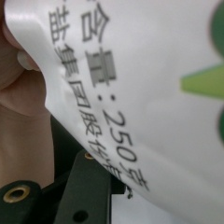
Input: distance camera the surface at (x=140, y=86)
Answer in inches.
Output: 2.0 in, roughly.
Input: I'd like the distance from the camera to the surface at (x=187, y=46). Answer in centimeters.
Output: Roughly 4.2 cm from the viewpoint.
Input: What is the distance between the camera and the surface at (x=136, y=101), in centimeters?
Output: Around 5.3 cm.
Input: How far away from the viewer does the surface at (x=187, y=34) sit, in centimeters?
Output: It's roughly 4.2 cm from the lens.
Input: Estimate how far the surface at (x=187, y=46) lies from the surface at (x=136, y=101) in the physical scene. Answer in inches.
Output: About 0.7 in.
